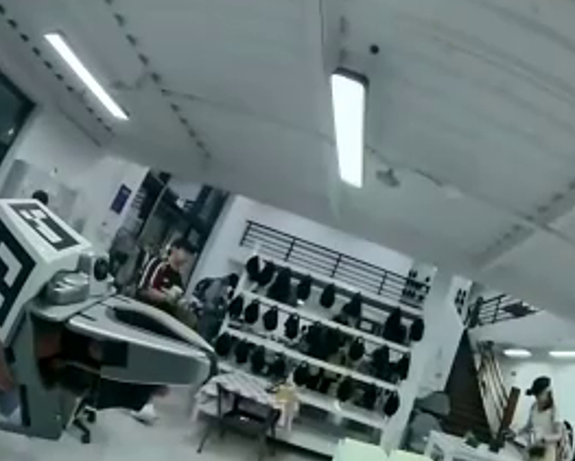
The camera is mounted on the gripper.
Is pixel [427, 171] more in the foreground than pixel [237, 296]?
A. Yes
B. No
A
What's the camera's distance to pixel [412, 337]?
A. 0.96 meters
B. 3.11 meters
C. 1.73 meters
B
Please report the distance between the lens and pixel [184, 143].
A. 7.66 meters
B. 13.23 meters
C. 4.44 meters
C
between pixel [455, 25] and pixel [377, 217] which is further from camera
A. pixel [455, 25]
B. pixel [377, 217]
B
For this image, determine the depth of pixel [270, 282].
A. 3.57 meters
B. 2.10 meters
A
Length of the straight line joining pixel [377, 217] and pixel [455, 25]?
A. 2.82 meters
B. 1.41 meters
A
